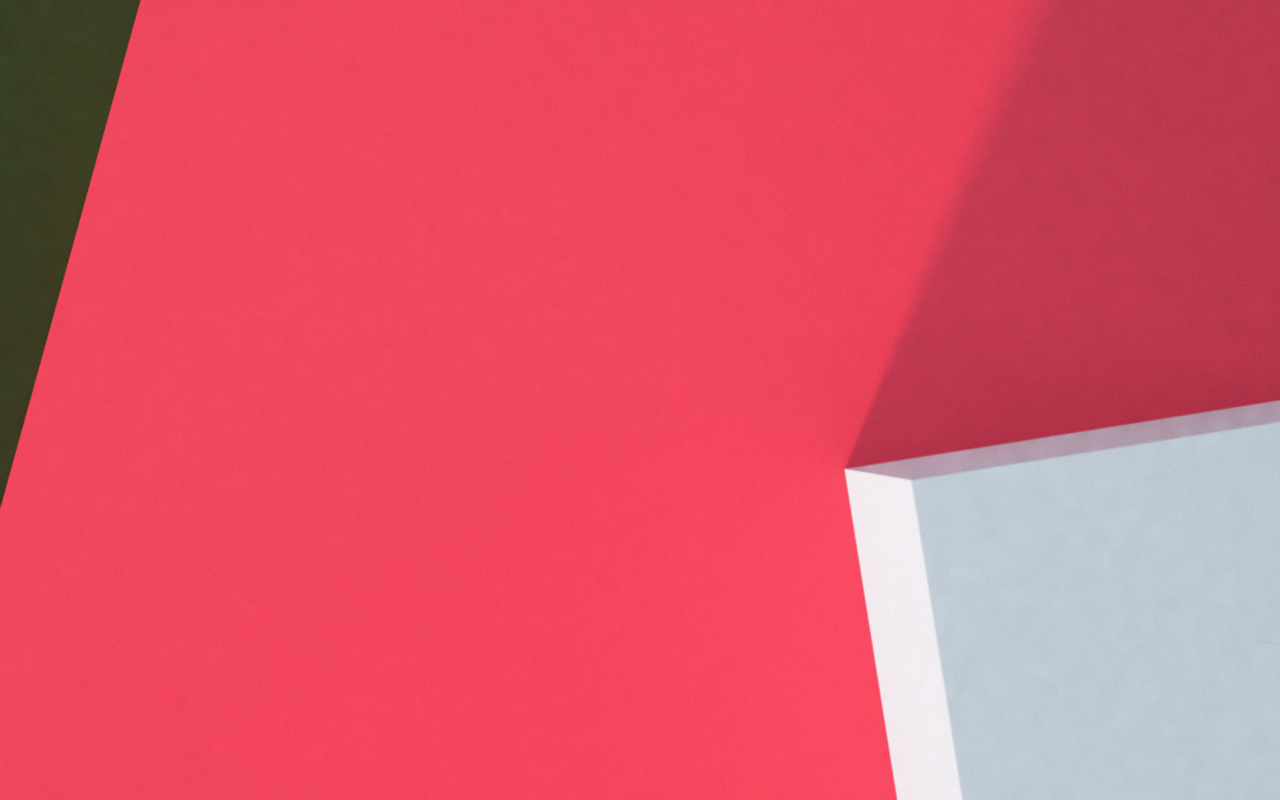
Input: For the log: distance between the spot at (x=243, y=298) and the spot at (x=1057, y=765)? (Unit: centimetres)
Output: 8.8
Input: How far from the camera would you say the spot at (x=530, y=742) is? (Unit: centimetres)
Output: 19.1
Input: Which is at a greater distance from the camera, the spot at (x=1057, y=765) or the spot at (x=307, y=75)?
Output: spot at (x=307, y=75)
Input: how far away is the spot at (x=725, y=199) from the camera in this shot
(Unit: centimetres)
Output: 19.2
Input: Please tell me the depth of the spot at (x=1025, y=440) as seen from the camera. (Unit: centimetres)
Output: 19.2
